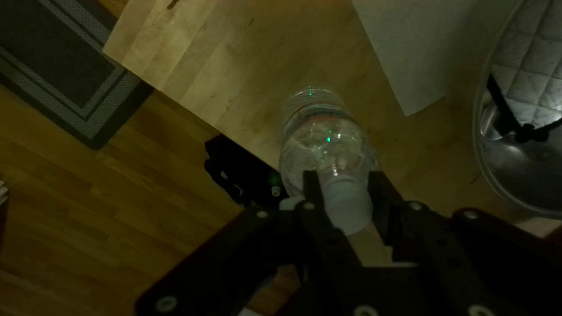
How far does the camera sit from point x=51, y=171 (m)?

1.387 metres

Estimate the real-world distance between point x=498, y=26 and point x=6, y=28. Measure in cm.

147.6 centimetres

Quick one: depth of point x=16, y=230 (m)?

1.520 metres

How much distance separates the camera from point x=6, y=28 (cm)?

112.4 centimetres

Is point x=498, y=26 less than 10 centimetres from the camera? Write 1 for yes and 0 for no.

0

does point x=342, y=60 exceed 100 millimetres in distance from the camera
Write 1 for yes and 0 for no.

1

